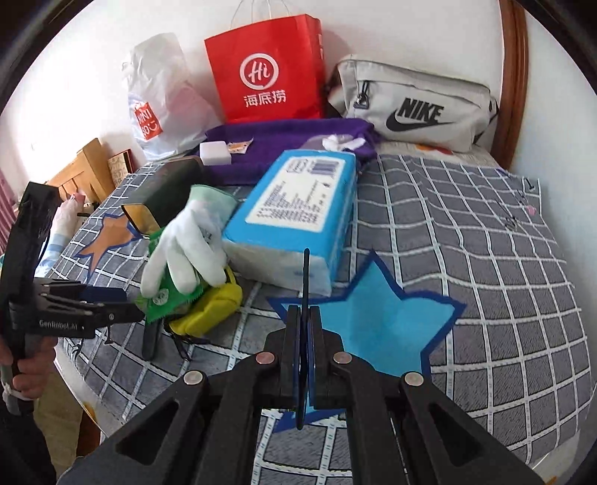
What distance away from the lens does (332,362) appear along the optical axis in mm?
75

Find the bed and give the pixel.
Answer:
(466, 243)

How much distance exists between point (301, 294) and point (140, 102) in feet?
1.79

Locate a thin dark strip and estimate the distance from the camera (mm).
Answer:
[306, 276], 129 mm

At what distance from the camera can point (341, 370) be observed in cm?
7.1

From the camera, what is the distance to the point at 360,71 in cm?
33.1

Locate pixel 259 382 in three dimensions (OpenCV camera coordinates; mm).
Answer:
(-15, 43, 67)

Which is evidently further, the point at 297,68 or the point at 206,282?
the point at 297,68

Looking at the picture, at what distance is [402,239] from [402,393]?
0.19m

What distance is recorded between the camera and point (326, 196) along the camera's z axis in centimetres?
19.1

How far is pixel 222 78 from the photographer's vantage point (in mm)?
374

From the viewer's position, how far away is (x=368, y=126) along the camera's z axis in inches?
13.89

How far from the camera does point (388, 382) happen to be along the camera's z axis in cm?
6.8

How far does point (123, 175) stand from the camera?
70.2 centimetres

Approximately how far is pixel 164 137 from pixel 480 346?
652 mm

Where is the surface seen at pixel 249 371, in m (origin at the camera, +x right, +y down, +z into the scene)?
(-0.018, 0.039, 0.069)

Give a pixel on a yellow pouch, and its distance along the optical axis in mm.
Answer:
[213, 306], 159 mm

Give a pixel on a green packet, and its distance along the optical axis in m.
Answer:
(168, 295), 0.151 m

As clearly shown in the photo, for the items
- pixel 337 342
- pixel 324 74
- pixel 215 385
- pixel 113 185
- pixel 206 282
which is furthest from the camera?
pixel 113 185

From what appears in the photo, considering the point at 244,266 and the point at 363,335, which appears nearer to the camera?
the point at 363,335

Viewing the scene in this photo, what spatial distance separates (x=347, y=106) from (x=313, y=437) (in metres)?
0.52
